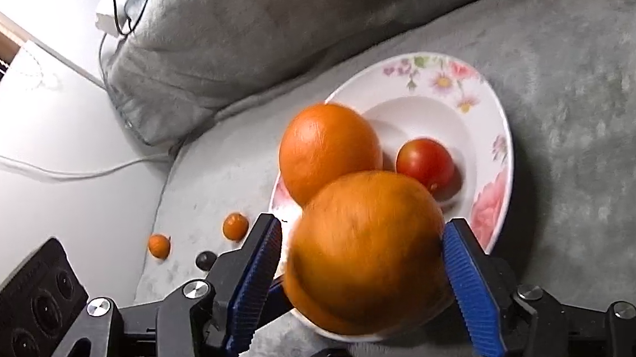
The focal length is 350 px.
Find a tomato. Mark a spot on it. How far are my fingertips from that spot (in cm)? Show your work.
Where the fingertips would meet: pixel (360, 230), depth ≈ 12.9 cm
Tomato: pixel (422, 159), depth ≈ 17.8 cm
Forward = object depth - fingertip depth = 17.8 - 12.9 = 4.9 cm
Right of the fingertips ≈ 3.3 cm
Down from the fingertips ≈ -2.4 cm
Straight-line distance = √(forward² + right² + down²) = √(4.9² + 3.3² + (-2.4)²) = 6.4 cm
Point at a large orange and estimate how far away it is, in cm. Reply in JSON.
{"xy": [328, 142], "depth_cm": 19.2}
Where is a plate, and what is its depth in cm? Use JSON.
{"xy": [409, 96], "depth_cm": 22.5}
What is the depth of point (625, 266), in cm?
10.4
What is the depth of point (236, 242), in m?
0.319
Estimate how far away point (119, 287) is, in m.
0.449
